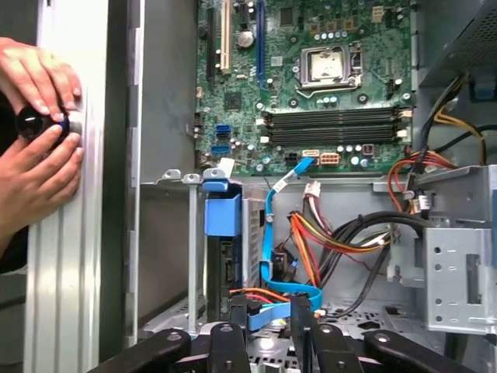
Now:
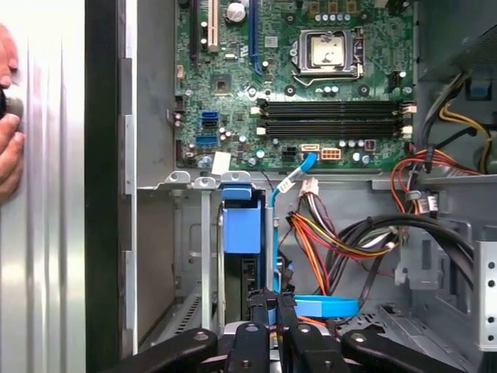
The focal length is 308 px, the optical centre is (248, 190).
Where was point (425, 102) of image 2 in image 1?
[428, 107]
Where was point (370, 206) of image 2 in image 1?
[372, 207]
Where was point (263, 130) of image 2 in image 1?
[267, 138]
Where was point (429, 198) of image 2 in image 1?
[420, 197]
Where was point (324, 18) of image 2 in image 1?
[323, 36]
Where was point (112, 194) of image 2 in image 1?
[121, 187]
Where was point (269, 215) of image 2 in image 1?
[245, 206]
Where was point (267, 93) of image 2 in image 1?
[273, 106]
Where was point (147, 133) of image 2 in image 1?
[164, 143]
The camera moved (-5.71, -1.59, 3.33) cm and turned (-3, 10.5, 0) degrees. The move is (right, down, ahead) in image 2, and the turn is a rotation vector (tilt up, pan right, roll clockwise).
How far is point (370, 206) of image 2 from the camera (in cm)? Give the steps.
Match in image 1: (372, 207)
Lens distortion: small
Corrected for the turn = (372, 207) rotated by (3, -10.5, 0) degrees = (310, 190)
Shift in x = 310 − 370 = -60 px
Pixels from centre = 310 − 248 = 62 px
Depth = (focal length × move right − pixels from centre × move ahead) ÷ shift = (308 × (-5.71) − 62 × 3.33) ÷ (-60) = (-1758.68 − 206.46) ÷ (-60) = -1965.14 ÷ (-60) = 32.8 cm
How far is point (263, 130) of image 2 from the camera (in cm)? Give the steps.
Match in image 1: (267, 138)
Lens distortion: small
Corrected for the turn = (267, 138) rotated by (3, -10.5, 0) degrees = (210, 121)
Shift in x = 210 − 263 = -53 px
Pixels from centre = 210 − 248 = -38 px
Depth = (focal length × move right − pixels from centre × move ahead) ÷ shift = (308 × (-5.71) − (-38) × 3.33) ÷ (-53) = (-1758.68 − (-126.54)) ÷ (-53) = -1632.14 ÷ (-53) = 30.8 cm
